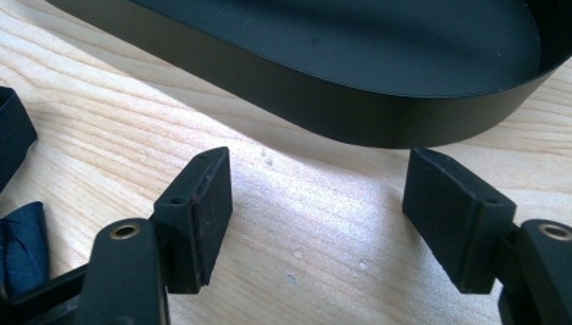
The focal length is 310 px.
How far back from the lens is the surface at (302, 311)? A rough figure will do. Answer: The depth is 9 centimetres.
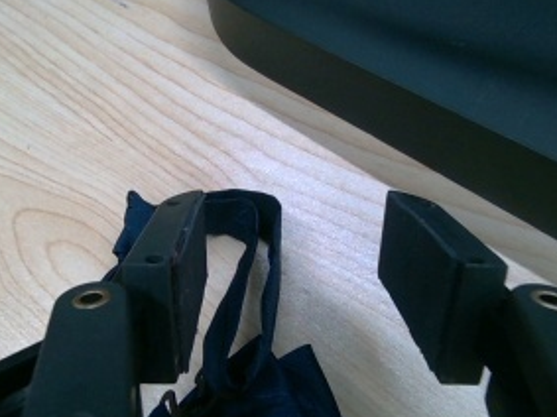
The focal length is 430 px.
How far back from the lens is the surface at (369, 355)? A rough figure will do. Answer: The depth is 12 centimetres.
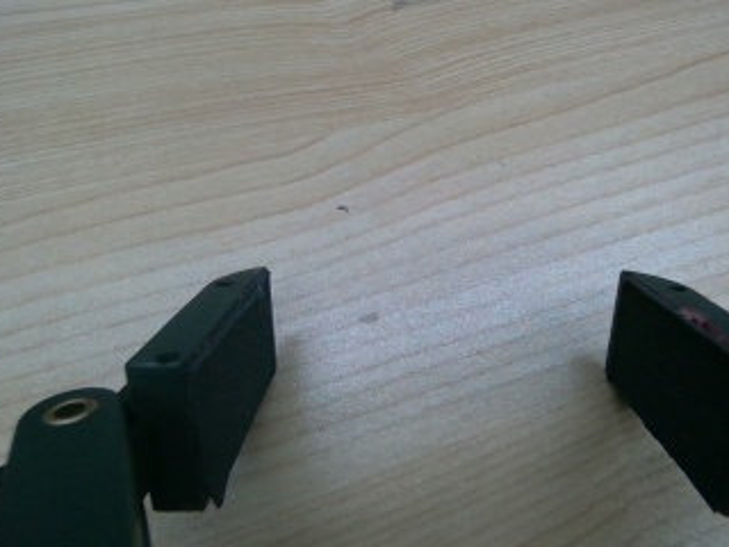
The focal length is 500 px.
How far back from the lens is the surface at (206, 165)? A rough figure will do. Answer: The depth is 14 centimetres.
